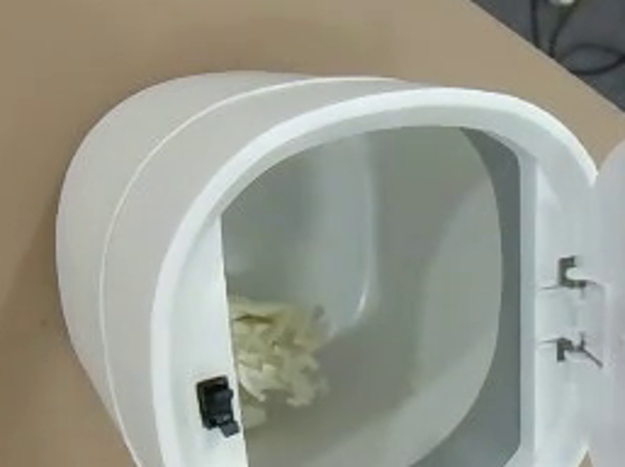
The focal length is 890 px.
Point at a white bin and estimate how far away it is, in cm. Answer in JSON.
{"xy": [151, 314], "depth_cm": 17.7}
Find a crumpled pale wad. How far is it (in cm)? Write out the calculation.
Pixel: (283, 356)
Edges: (276, 303), (286, 405)
Span in pixels = sqrt((286 - 276)**2 + (405 - 303)**2) = 102 px
Real span ~ 4.1 cm
Depth = focal length * real span / span in pixels = 890 * 4.1 / 102 = 35.8 cm
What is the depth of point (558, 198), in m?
0.23
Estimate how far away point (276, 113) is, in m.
0.18
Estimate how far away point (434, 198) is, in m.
0.30
